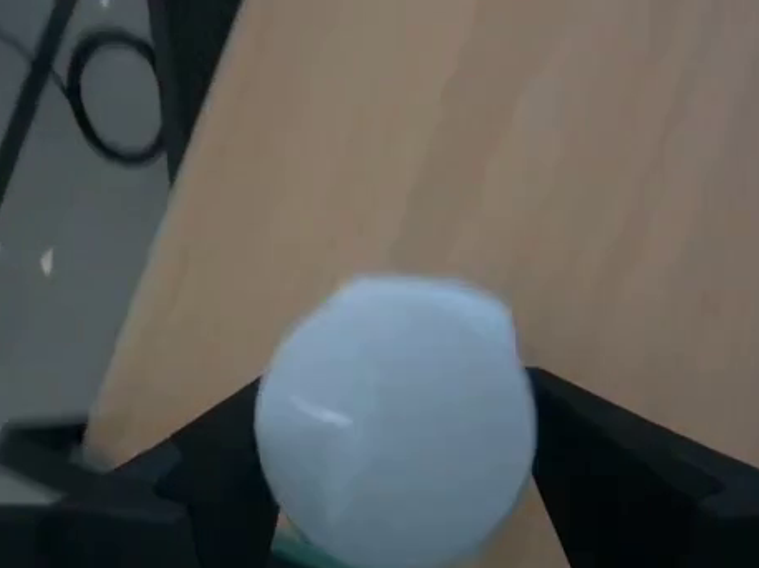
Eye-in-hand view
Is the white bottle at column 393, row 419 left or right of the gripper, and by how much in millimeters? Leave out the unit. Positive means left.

5

